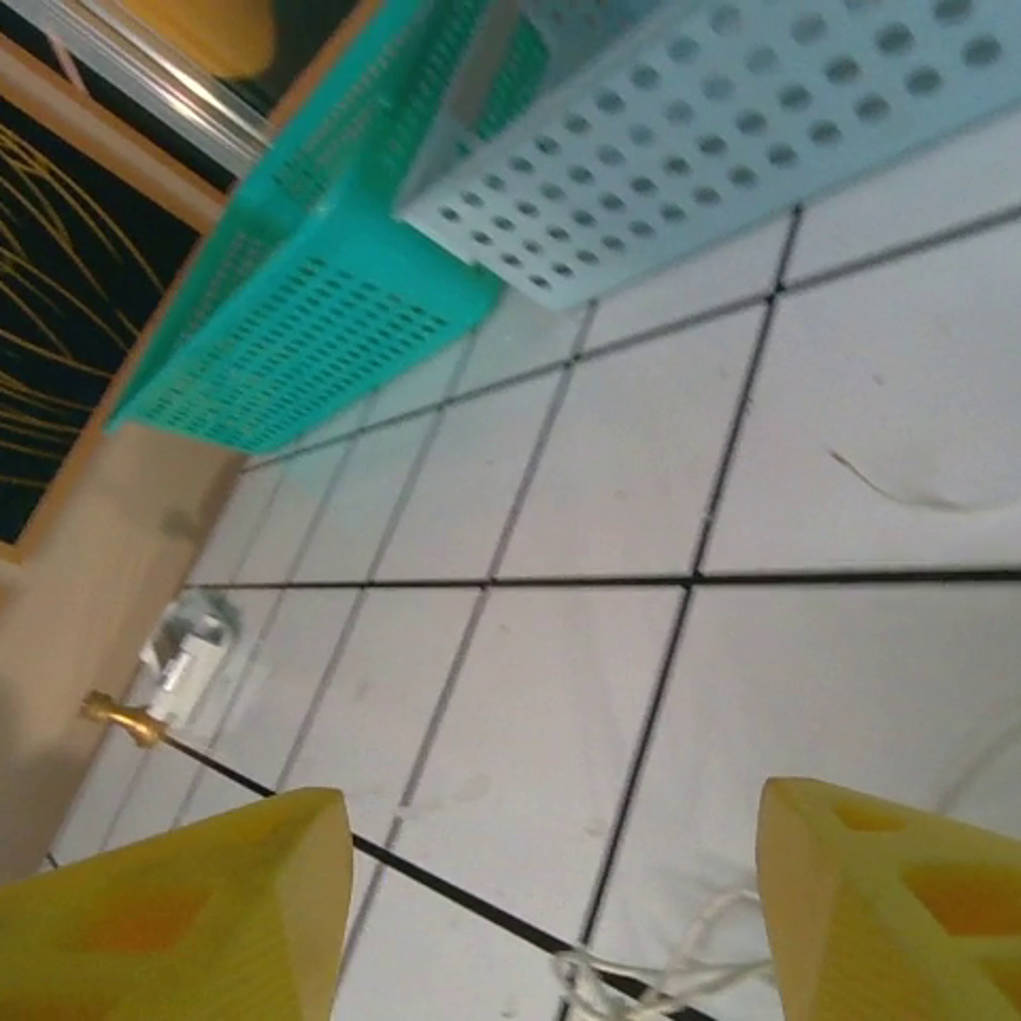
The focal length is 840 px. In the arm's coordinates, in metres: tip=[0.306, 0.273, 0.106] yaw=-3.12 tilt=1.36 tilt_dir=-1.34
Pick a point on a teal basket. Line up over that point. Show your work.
Teal basket: at (311, 296)
Spot straight below the gripper: (961, 1009)
Offset right in the picture ≈ -0.159 m
Offset up in the picture ≈ 0.332 m
Picture right, in the arm's axes = (cos(yaw), sin(yaw)) = (cos(-3.12), sin(-3.12)) = (-1.000, -0.022)
Picture up, in the arm's axes = (-sin(yaw), cos(yaw)) = (0.022, -1.000)
Move = offset right * picture right + offset up * picture up = -0.159 * (-1.000, -0.022) + 0.332 * (0.022, -1.000) = (0.166, -0.329) m
Target = tip + move = (0.306, 0.273) + (0.166, -0.329) = (0.472, -0.056) m
Distance to move = sqrt(0.166^2 + (-0.329)^2) = 0.369 m
Lined up before moving (within 0.02 m)? 0.369 >= 0.02, so no
